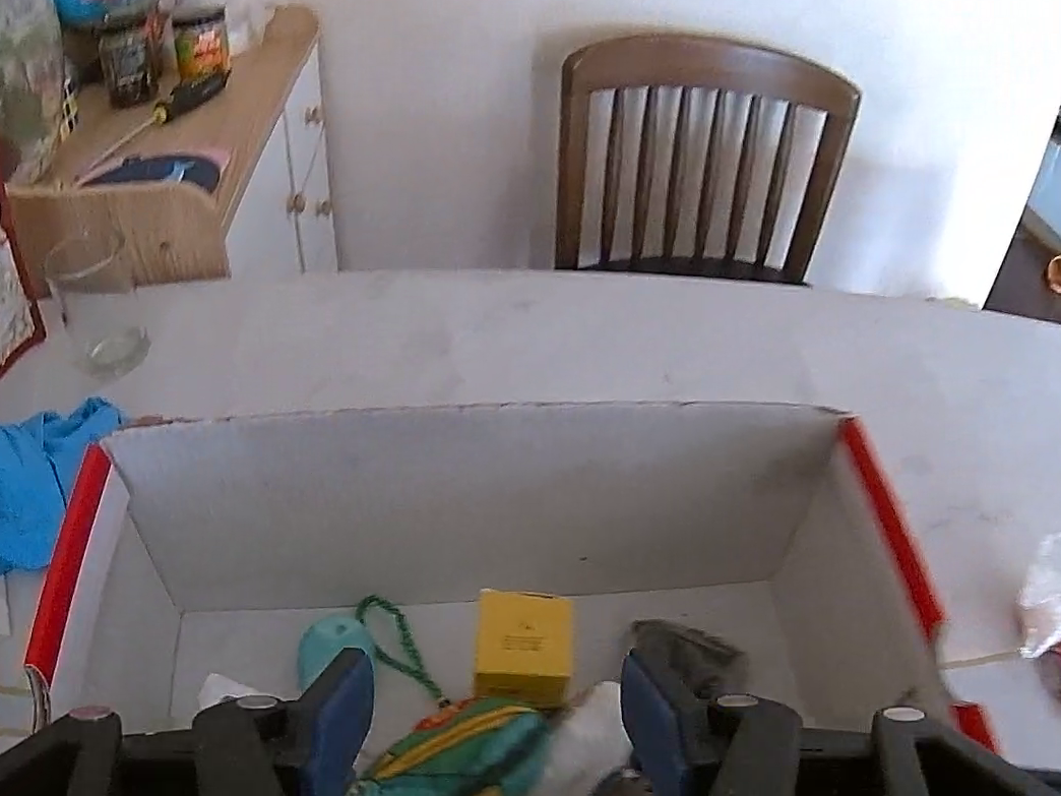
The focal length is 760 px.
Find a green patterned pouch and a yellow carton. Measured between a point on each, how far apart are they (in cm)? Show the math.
Green patterned pouch: pixel (445, 771), depth: about 20.7 cm
Yellow carton: pixel (522, 644), depth: about 23.7 cm
Difference across the image: about 3.9 cm
Depth difference = 23.7 - 20.7 = 3.0 cm
Distance = sqrt(difference across the image^2 + depth difference^2) = sqrt(3.9^2 + 3.0^2) = 4.9 cm
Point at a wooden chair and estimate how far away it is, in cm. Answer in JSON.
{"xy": [698, 162], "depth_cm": 103.6}
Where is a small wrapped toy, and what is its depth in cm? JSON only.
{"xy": [1059, 619], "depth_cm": 30.0}
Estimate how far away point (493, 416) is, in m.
0.258
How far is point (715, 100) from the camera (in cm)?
96.9
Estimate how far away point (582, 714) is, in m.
0.241
